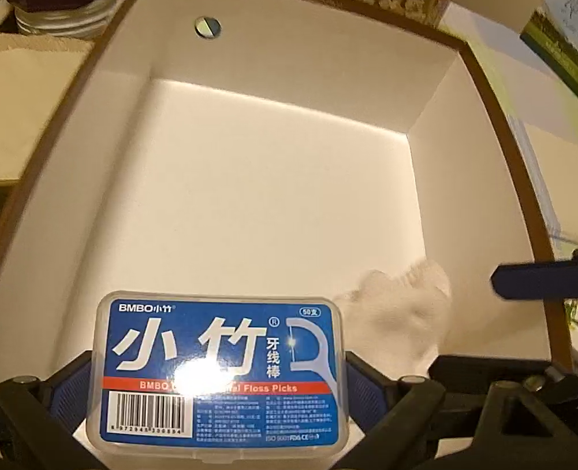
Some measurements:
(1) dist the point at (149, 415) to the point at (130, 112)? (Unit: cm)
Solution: 25.2 centimeters
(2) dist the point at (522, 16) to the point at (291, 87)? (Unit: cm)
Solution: 88.0 centimeters
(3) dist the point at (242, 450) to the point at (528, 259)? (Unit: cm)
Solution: 17.9 centimeters
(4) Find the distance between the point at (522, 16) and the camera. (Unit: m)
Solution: 0.851 meters
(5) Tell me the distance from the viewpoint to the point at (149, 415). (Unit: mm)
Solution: 112 millimeters
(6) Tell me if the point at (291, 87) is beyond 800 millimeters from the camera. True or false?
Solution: False
